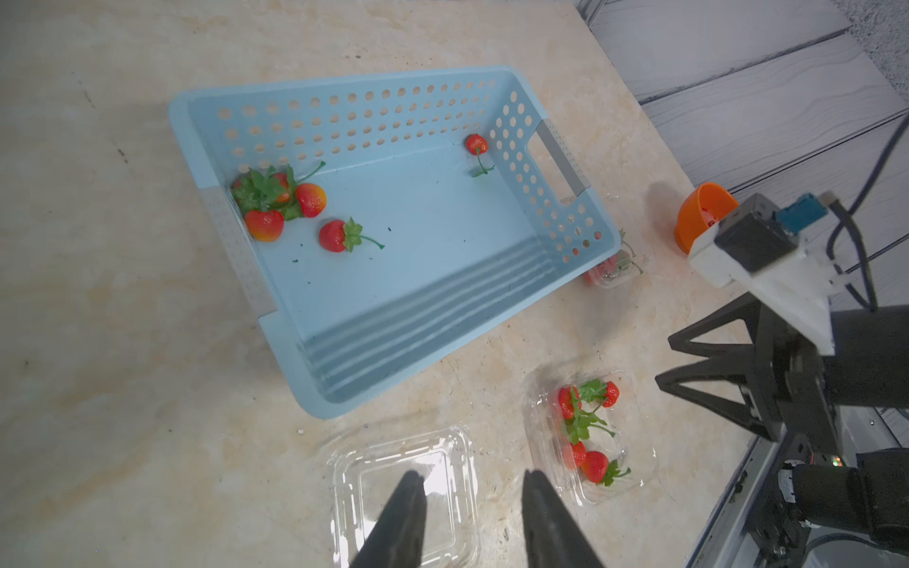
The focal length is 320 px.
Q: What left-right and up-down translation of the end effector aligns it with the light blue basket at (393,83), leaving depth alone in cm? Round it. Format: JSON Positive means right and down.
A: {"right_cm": -5, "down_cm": -11}
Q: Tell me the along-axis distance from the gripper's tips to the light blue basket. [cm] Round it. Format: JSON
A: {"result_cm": 24}
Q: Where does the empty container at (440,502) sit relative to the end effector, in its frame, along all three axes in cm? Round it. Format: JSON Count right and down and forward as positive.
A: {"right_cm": -2, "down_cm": 16, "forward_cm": 9}
